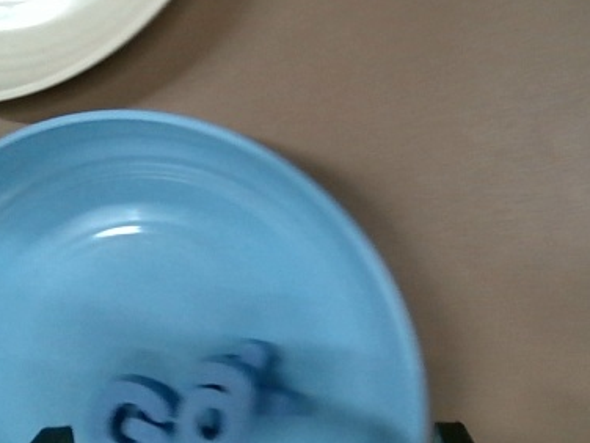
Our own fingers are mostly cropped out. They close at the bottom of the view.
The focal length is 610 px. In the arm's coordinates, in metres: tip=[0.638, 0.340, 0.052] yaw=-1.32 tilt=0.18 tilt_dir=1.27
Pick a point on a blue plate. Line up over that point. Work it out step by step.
Blue plate: pixel (109, 247)
Spot straight below the gripper: (286, 377)
Error right in the picture ≈ -0.064 m
Error up in the picture ≈ 0.046 m
Picture right, in the arm's axes = (cos(yaw), sin(yaw)) = (cos(-1.32), sin(-1.32)) = (0.248, -0.969)
Picture up, in the arm's axes = (-sin(yaw), cos(yaw)) = (0.969, 0.248)
Move = error right · picture right + error up · picture up = -0.064 · (0.248, -0.969) + 0.046 · (0.969, 0.248) = (0.029, 0.073) m
New position = tip + move = (0.638, 0.340) + (0.029, 0.073) = (0.667, 0.413) m
Distance to move = √(0.029² + 0.073²) = 0.079 m
Already lined up (within 0.02 m)? 0.079 ≥ 0.02, so no
